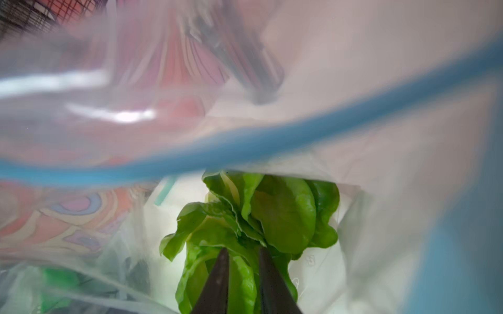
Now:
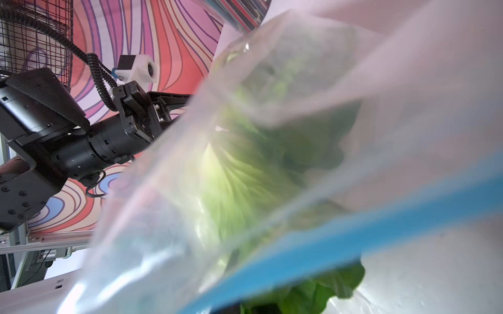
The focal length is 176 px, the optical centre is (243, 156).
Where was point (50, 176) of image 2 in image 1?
moved
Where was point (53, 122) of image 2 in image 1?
moved
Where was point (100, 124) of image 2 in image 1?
moved
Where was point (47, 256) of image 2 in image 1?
out of view
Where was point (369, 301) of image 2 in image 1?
out of view
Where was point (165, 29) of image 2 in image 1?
[175, 64]
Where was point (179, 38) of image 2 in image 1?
[185, 75]
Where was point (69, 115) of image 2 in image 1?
moved
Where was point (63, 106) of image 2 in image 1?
moved
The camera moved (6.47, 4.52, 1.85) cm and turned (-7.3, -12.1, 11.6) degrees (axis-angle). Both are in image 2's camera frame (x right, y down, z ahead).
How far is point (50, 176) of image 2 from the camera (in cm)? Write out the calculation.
Match in image 1: it moved, so can't triangulate
Estimated depth ≈ 21.8 cm
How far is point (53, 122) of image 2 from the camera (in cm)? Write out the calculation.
Match in image 1: it moved, so can't triangulate
Estimated depth ≈ 21.0 cm
